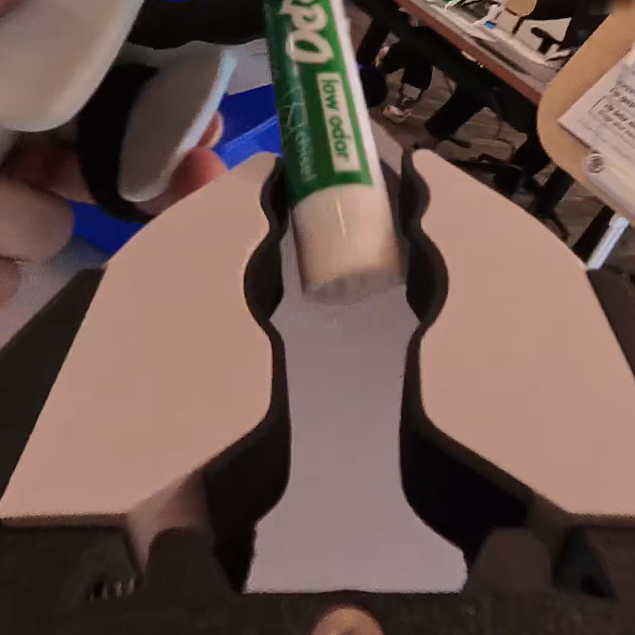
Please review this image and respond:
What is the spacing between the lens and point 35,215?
174 millimetres

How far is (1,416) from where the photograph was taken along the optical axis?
7.8cm

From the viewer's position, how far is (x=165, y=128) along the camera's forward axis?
0.536ft

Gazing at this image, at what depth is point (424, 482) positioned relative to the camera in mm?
79

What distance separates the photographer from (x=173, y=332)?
0.283 ft

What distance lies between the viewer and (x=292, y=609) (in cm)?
5.7

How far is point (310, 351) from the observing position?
0.400m

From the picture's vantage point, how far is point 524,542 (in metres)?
0.064

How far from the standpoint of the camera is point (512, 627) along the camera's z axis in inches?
2.18
